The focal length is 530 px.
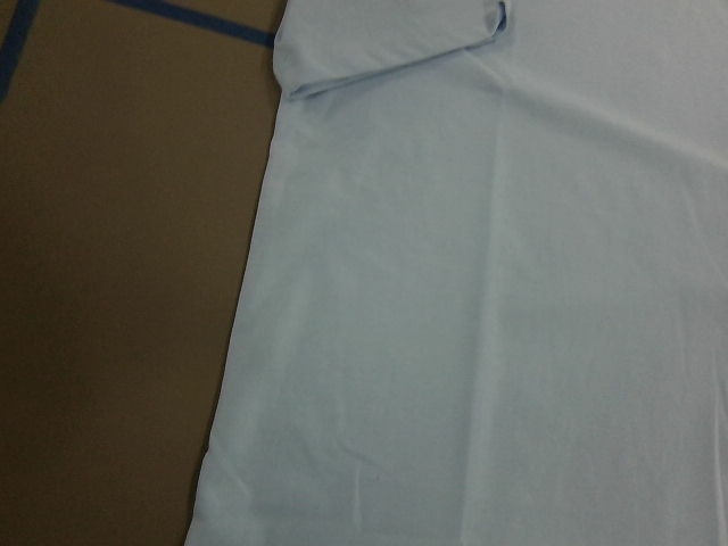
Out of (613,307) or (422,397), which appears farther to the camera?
(613,307)

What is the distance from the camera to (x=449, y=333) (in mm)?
298

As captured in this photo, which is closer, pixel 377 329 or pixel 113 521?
pixel 113 521

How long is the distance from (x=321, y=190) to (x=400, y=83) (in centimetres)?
8.8

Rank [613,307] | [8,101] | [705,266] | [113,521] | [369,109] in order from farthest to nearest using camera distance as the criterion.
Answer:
[705,266]
[613,307]
[369,109]
[8,101]
[113,521]

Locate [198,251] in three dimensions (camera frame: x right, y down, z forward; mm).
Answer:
(-84, -12, 268)

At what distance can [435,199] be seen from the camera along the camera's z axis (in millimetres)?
311

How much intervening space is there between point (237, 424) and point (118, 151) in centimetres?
14.9

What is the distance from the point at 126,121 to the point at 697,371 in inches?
14.74

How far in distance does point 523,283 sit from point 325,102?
0.158 metres

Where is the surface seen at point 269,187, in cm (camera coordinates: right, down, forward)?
(-5.1, -4.8, 28.4)

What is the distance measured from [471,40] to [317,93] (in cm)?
11.5

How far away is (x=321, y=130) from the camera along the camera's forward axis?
0.982 ft

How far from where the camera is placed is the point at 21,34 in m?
0.266

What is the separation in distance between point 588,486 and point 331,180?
0.229 m

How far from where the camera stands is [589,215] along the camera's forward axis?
34.2 cm

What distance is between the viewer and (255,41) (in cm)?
29.9

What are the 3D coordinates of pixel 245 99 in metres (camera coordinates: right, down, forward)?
(-0.066, -0.097, 0.291)

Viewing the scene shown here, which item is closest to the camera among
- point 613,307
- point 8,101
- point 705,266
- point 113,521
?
point 113,521

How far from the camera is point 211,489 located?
0.250 m

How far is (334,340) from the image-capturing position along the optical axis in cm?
28.0

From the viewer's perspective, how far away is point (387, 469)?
275 millimetres

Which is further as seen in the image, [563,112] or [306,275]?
[563,112]
